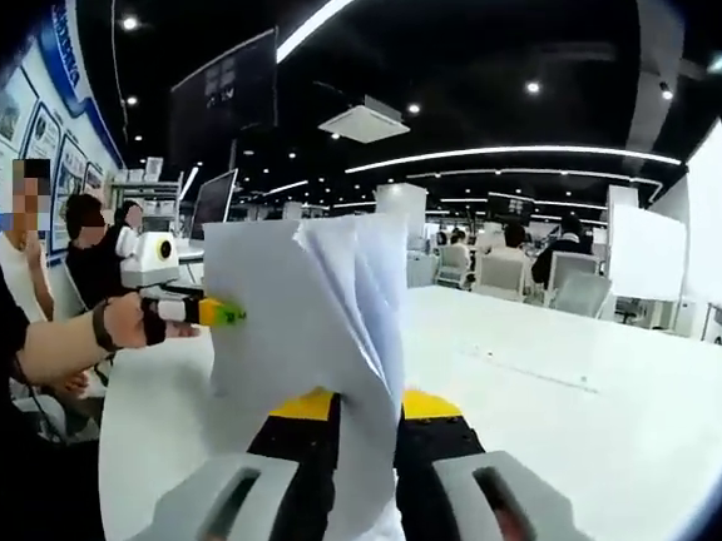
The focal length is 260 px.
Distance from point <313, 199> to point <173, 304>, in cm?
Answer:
My estimate is 578.2cm.
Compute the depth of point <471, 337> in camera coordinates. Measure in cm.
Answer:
Estimated at 53.8cm.
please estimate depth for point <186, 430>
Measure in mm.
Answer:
I'd estimate 194mm.
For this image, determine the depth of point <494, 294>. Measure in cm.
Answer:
Roughly 219.4cm from the viewpoint.
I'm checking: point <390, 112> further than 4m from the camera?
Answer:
no
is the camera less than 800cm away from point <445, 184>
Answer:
yes
